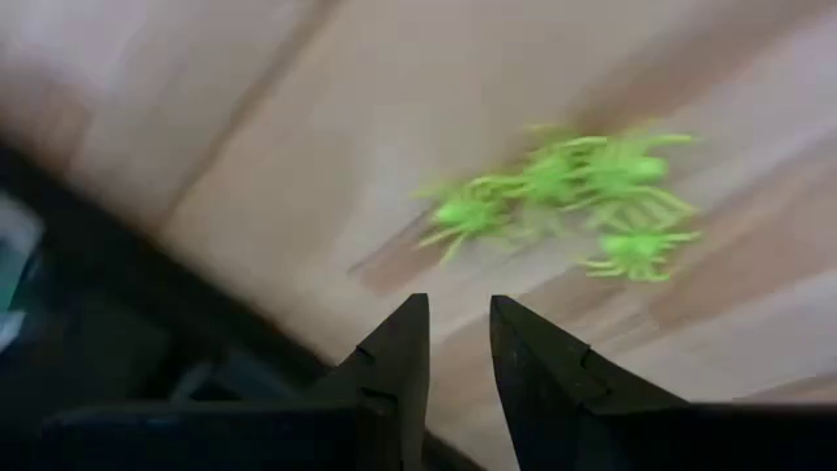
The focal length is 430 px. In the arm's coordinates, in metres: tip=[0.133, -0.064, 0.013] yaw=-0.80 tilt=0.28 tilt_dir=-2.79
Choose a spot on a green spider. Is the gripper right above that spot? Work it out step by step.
Green spider: pixel (637, 247)
Where the gripper would land: (465, 245)
Offset right in the image ≈ 0.051 m
Offset up in the image ≈ 0.005 m
Image right, in the arm's axes = (cos(yaw), sin(yaw)) = (cos(-0.80), sin(-0.80)) = (0.697, -0.717)
Image up, in the arm's axes = (-sin(yaw), cos(yaw)) = (0.717, 0.697)
Move = offset right · image right + offset up · image up = 0.051 · (0.697, -0.717) + 0.005 · (0.717, 0.697) = (0.039, -0.033) m
Target = tip + move = (0.133, -0.064) + (0.039, -0.033) = (0.172, -0.097) m
Length of the move = √(0.039² + (-0.033)²) = 0.051 m
Lined up (within 0.02 m)? 0.051 ≥ 0.02, so no
